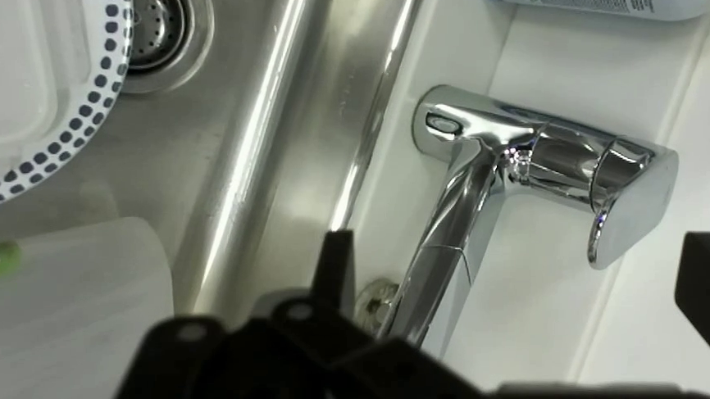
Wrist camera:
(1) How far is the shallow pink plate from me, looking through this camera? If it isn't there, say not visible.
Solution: not visible
(2) Tell me the distance from the camera to the flat faucet handle. If it isn't there, say not visible.
Solution: It's about 31.7 cm away.
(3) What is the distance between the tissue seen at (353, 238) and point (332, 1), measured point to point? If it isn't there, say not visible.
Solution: not visible
(4) Give a pixel on a patterned plate, and its distance along the optical axis in centimeters. If it isn't there, say not visible.
Solution: (94, 95), 43.4 cm
